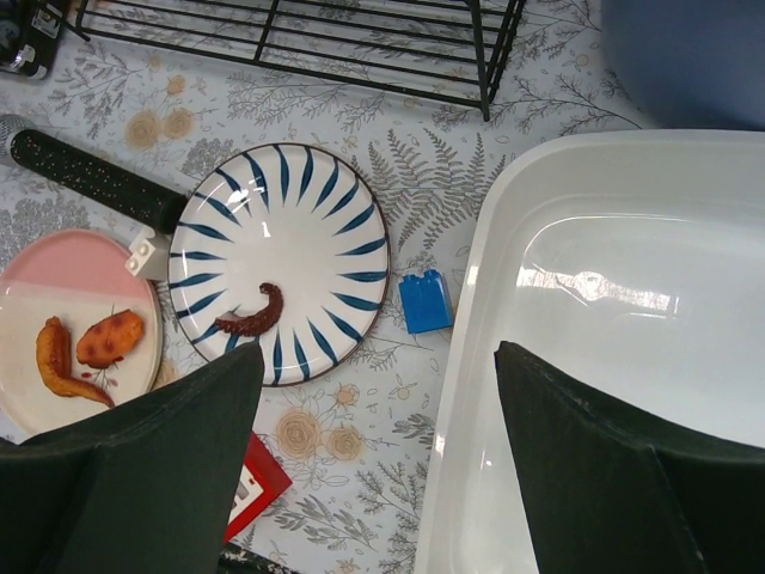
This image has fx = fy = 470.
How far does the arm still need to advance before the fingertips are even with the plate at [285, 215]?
Looks like 0.226 metres.
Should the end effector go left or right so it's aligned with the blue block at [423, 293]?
From what I can see, right.
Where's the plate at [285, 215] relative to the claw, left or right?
From what I can see, left.
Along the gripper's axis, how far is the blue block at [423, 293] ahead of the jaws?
I'd say 0.136 metres.
